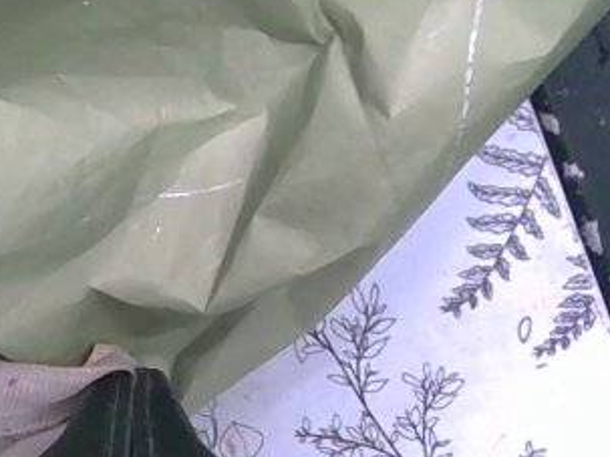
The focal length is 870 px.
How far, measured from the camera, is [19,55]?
0.436ft

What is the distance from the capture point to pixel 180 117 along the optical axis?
0.13m

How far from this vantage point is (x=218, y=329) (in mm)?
145

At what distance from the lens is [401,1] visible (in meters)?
0.13

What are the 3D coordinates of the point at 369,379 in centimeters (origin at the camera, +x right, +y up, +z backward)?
(1.2, -3.1, -18.3)

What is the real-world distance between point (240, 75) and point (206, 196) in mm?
20

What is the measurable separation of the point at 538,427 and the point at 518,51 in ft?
0.28

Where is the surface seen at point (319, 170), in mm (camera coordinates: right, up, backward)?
(1, 8, -131)

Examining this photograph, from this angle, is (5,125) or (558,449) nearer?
(5,125)

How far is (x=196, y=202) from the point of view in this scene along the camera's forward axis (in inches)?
5.12

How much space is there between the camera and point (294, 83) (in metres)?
0.13

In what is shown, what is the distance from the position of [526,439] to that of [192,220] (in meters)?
0.09

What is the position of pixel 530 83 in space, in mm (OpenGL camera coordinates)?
(32, 21, -134)

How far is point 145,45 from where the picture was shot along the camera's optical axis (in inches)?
5.32

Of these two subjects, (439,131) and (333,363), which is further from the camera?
(333,363)

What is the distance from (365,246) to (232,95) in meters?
0.03

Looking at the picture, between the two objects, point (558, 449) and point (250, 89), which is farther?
point (558, 449)

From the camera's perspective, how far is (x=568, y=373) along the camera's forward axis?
0.596 ft

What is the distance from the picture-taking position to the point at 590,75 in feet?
0.57

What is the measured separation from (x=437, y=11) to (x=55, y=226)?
2.50 inches

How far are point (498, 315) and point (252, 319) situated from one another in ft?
0.19
